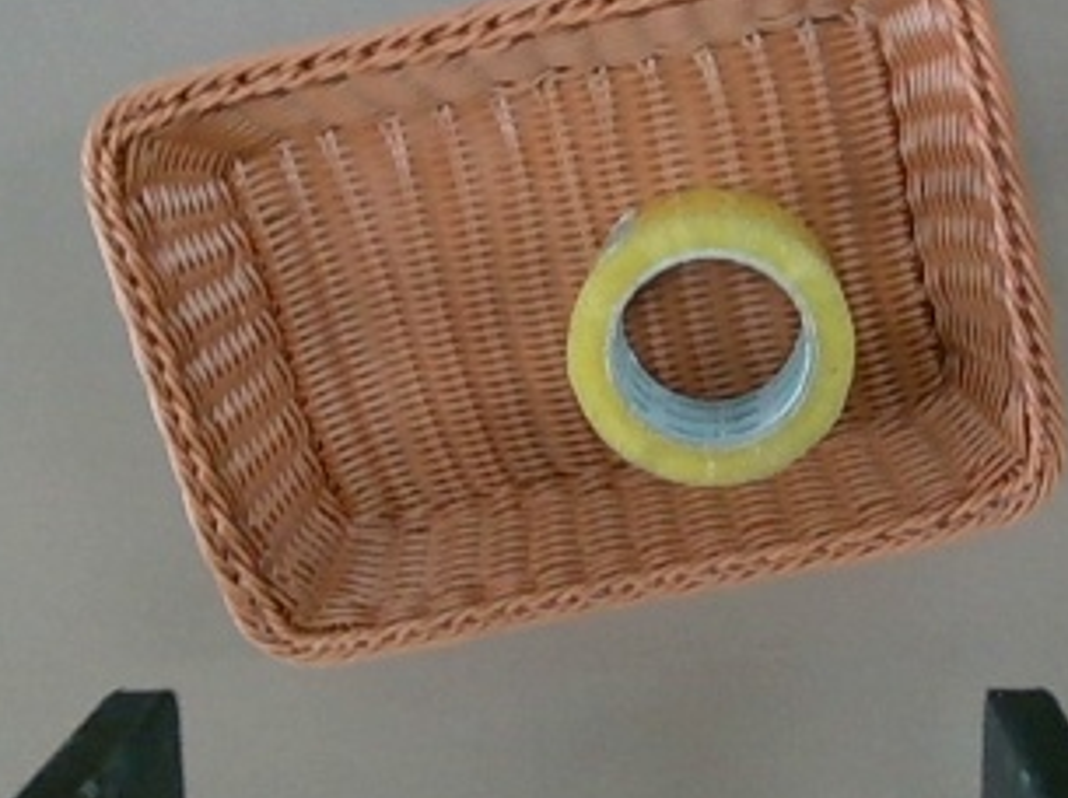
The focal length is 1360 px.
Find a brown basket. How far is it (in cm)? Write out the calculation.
Location: (355, 229)
Edges: (152, 394), (1028, 203)
Span in the image = √((1028 − 152)² + (394 − 203)²) = 897 px
True span ≈ 33.9 cm
Distance from the camera = focal length × true span / span in the image = 1360 × 33.9 / 897 = 51.4 cm
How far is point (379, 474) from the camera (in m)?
0.588
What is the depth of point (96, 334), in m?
0.574
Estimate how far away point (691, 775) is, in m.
0.613
